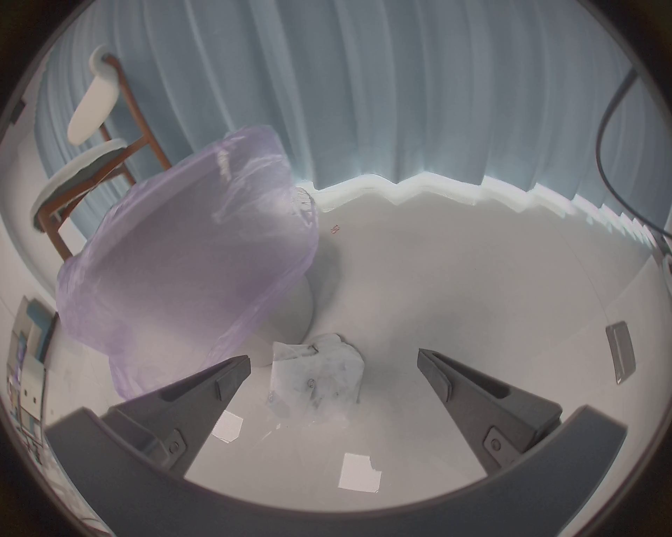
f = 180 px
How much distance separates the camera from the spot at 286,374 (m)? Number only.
0.153
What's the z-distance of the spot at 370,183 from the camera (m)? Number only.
0.558
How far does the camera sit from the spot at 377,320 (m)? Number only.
0.267
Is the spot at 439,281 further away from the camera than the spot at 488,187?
no
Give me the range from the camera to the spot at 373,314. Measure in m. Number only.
0.275
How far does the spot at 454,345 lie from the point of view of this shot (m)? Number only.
0.213
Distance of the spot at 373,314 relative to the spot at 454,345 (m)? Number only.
0.129
